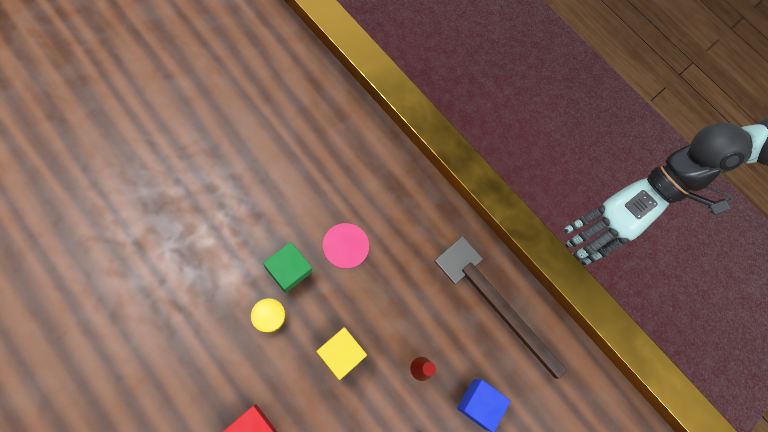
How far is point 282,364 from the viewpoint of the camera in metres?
0.716

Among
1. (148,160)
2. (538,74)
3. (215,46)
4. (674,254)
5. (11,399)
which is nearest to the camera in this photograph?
(11,399)

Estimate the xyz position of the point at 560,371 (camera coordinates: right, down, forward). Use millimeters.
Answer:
(296, 261, 766)

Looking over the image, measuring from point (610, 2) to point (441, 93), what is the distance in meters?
1.149

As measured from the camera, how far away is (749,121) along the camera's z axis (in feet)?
7.524

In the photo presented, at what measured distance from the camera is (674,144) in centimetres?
216.2

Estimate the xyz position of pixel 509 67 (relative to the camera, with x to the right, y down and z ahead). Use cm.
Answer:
(59.1, -69.9, 215.0)

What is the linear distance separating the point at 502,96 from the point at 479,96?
0.111 metres

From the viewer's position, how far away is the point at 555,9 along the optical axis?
7.616 feet

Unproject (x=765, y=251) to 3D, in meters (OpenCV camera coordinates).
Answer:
(1.717, 0.160, 2.056)

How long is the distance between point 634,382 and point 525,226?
0.322m

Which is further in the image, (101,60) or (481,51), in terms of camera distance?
(481,51)

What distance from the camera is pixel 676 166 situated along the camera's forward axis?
28.28 inches

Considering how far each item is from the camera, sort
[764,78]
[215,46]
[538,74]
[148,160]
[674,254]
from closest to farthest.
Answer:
[148,160] → [215,46] → [674,254] → [538,74] → [764,78]

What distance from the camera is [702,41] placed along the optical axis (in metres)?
2.415

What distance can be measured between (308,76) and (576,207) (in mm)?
1482

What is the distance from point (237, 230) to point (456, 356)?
0.424 metres

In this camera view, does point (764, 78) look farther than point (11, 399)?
Yes

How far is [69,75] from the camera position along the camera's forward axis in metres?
0.808

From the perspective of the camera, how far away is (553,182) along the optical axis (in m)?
1.993

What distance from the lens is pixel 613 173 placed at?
205.7 cm

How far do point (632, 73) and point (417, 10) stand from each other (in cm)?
111.3

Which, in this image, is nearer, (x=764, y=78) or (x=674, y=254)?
(x=674, y=254)
